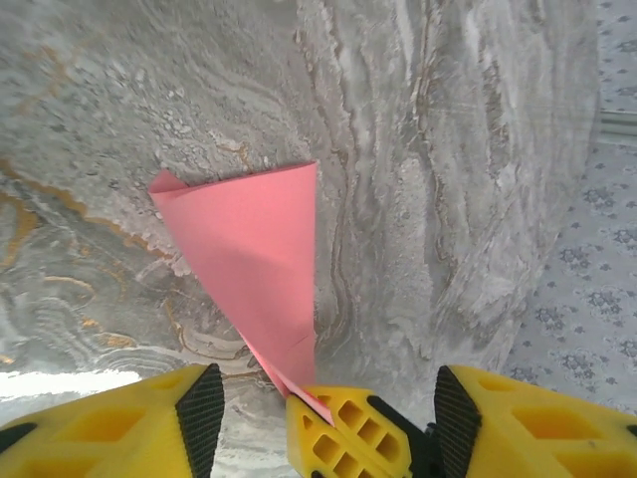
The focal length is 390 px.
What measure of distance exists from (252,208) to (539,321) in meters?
0.671

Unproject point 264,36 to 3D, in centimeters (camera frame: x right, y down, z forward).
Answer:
(-2.3, -7.8, 14.9)

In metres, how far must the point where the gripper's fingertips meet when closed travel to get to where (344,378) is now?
0.195

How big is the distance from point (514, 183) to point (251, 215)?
1.129ft

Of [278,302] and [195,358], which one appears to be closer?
[195,358]

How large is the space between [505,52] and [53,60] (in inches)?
12.21

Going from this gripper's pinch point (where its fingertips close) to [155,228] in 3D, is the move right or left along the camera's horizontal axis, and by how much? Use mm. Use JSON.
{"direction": "left", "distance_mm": 62}

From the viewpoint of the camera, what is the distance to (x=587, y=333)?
0.635 meters

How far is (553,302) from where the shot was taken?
67.2cm

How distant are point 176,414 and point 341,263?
0.548ft

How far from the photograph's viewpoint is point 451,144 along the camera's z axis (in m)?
0.285

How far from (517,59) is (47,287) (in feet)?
1.186

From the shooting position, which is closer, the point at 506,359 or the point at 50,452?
the point at 50,452

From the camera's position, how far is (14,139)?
0.104 m

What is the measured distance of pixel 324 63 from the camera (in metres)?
0.175

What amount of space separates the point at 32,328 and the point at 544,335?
73.6 cm

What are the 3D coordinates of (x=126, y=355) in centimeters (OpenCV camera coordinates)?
(-7.5, 4.4, 14.8)

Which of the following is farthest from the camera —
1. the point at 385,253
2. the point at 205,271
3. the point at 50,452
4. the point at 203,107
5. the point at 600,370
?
the point at 600,370

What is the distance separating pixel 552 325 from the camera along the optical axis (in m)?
0.665

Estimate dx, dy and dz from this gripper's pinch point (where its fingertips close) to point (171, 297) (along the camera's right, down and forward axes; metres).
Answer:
(-0.062, -0.012, 0.062)

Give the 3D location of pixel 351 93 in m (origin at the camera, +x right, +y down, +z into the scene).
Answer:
(0.014, -0.073, 0.194)

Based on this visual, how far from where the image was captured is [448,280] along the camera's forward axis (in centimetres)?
36.3

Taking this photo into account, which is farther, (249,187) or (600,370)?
(600,370)

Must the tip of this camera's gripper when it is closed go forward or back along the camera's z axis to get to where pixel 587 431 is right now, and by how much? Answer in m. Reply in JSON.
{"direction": "back", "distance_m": 0.031}

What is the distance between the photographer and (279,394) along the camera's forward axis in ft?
0.741

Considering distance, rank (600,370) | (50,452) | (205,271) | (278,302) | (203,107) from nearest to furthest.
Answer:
(50,452) → (203,107) → (205,271) → (278,302) → (600,370)

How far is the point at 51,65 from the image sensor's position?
10.5cm
